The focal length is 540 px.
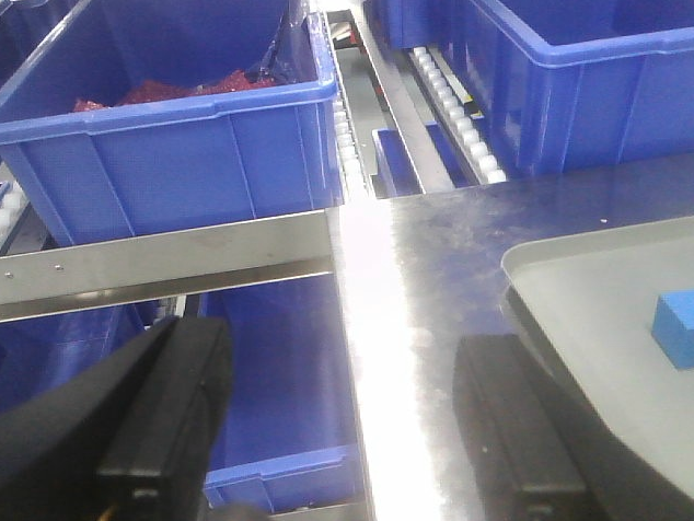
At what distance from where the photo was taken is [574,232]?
0.513 m

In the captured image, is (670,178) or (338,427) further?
(338,427)

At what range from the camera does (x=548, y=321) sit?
41.5 cm

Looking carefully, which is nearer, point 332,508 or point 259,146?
point 259,146

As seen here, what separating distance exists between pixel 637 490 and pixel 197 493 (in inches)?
2.83

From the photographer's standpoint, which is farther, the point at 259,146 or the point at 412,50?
the point at 412,50

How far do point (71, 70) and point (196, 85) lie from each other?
253 millimetres

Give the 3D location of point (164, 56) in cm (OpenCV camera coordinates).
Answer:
(-31.1, -34.8, 90.3)

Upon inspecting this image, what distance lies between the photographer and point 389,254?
51.1 cm

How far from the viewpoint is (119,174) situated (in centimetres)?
54.4

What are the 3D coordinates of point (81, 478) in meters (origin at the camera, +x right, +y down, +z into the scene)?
(-0.037, 0.031, 0.077)

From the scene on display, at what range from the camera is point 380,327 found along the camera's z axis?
43.1cm

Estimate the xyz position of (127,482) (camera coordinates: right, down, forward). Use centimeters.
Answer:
(-3.2, 3.2, 8.0)

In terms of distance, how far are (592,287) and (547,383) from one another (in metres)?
0.372

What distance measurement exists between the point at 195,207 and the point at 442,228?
26.6 centimetres

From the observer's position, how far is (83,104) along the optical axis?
27.29 inches

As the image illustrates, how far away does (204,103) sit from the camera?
50.1cm

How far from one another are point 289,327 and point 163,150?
782mm

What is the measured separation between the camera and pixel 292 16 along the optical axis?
32.70 inches

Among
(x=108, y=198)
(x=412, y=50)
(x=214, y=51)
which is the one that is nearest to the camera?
(x=108, y=198)

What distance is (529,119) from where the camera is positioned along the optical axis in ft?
1.952

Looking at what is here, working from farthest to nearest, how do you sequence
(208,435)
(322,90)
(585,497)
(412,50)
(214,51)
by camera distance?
(412,50)
(214,51)
(322,90)
(208,435)
(585,497)

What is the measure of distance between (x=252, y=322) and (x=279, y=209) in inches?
28.90
